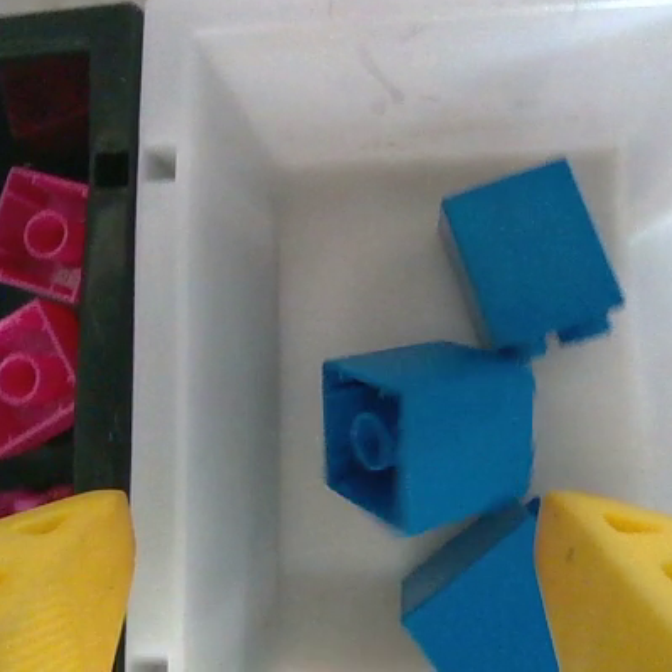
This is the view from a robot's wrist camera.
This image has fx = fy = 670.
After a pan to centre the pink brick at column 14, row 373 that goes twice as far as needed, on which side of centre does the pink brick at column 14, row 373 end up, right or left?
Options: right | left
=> right
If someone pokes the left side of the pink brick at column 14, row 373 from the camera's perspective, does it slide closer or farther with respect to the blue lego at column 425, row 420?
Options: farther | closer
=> closer
